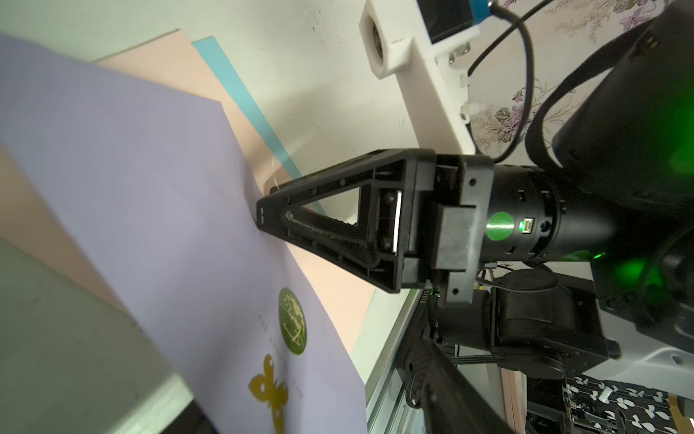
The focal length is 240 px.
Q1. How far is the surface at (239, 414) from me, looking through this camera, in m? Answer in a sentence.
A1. In camera coordinates, the surface at (239, 414) has a depth of 0.070 m.

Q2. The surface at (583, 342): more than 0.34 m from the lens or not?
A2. No.

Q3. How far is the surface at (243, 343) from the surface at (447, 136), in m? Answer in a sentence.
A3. The distance of the surface at (243, 343) from the surface at (447, 136) is about 0.127 m.

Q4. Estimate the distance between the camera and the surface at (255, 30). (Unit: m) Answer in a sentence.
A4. Measured from the camera, the surface at (255, 30) is 0.162 m away.

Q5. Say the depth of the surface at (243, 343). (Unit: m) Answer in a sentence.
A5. The distance from the camera to the surface at (243, 343) comes out to 0.089 m.

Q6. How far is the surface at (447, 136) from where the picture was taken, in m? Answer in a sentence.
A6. The surface at (447, 136) has a depth from the camera of 0.126 m.

